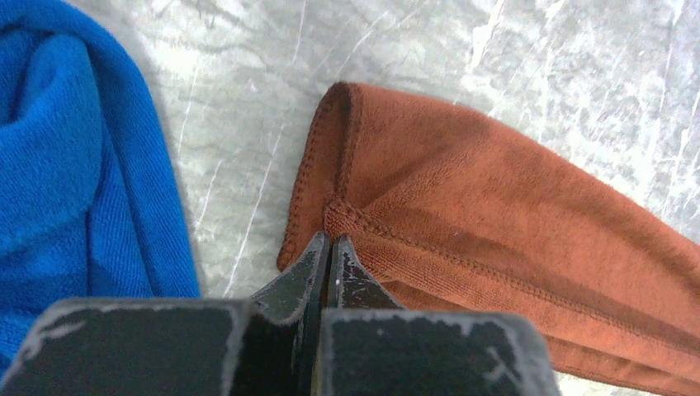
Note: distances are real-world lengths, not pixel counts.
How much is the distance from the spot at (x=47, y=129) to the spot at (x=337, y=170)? Approx. 11.0 cm
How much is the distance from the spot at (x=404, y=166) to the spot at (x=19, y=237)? Approx. 15.7 cm
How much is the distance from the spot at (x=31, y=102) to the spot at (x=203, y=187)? Approx. 6.7 cm
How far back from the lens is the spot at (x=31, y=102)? Approx. 11.7 cm
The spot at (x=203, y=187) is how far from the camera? Approx. 16.6 cm
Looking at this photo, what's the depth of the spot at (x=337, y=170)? Approx. 17.5 cm
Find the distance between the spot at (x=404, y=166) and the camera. Approx. 19.0 cm
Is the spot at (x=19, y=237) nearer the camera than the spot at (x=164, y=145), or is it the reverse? The spot at (x=19, y=237)
